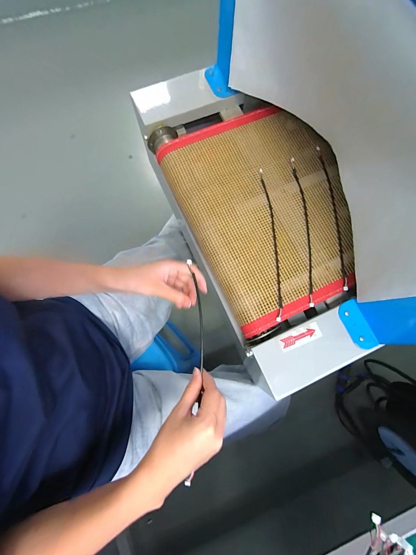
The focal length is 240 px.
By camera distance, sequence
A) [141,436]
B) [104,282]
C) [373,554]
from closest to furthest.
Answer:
1. [373,554]
2. [104,282]
3. [141,436]

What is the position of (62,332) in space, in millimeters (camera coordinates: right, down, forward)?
(-209, 80, 351)

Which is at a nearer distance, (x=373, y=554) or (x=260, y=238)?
(x=373, y=554)

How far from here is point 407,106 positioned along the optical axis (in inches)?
9.96

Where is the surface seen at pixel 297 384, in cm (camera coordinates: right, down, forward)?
(13.5, 16.2, 35.6)

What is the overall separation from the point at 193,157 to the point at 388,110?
304 millimetres

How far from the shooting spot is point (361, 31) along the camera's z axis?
26.4 centimetres

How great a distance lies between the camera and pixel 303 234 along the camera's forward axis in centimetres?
43.7

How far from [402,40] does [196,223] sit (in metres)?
0.319

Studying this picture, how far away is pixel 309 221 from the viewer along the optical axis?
0.446m

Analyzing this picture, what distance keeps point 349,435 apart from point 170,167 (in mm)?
1099

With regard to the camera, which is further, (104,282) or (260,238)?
(260,238)

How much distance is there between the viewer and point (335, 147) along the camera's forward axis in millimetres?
404

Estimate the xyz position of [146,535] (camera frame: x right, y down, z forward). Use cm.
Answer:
(-20.6, 87.8, 79.5)

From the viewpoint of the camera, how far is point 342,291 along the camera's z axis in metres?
0.408

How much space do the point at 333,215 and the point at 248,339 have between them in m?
0.276

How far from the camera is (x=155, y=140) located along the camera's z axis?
50.6 centimetres

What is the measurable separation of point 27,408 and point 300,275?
41.6 centimetres

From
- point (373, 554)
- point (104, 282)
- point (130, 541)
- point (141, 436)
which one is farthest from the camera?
point (130, 541)

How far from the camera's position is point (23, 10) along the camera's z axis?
4.879ft

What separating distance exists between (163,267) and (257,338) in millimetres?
188

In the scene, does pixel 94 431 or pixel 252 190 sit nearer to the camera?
pixel 94 431

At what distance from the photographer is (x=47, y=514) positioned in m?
0.253
